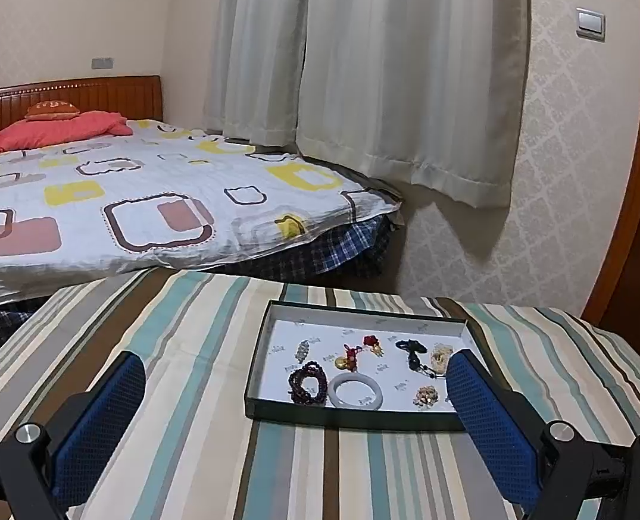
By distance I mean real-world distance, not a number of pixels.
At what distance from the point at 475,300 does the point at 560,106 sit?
67.2 centimetres

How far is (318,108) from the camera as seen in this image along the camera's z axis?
131.8 centimetres

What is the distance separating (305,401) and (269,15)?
150.2 cm

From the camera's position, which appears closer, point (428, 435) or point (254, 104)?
point (428, 435)

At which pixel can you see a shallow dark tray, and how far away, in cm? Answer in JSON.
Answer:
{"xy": [356, 422], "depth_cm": 38.8}

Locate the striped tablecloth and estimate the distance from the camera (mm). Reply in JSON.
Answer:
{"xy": [296, 492], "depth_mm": 310}

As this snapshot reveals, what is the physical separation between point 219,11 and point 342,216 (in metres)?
1.330

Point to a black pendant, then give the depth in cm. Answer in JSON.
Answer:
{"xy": [411, 347], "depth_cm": 54.3}

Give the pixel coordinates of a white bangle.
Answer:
(357, 392)

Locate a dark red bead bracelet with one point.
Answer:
[307,385]

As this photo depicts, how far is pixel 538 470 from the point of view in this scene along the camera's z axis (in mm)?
62

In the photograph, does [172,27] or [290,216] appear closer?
[290,216]

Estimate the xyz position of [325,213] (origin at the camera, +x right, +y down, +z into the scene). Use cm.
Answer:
(1.6, -13.2, 104.9)

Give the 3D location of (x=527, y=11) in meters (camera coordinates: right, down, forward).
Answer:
(0.609, -0.702, 0.745)

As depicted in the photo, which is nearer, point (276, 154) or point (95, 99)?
point (276, 154)

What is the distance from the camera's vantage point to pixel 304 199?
1081mm

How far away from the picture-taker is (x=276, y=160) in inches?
54.50

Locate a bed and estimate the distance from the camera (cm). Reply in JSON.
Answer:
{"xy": [106, 225], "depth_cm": 72.7}

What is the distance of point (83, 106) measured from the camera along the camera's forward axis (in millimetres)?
2009

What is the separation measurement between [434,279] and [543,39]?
874 millimetres

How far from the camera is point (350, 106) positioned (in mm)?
1177

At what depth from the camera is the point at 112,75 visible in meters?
2.143

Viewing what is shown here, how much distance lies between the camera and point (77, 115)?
5.795 ft
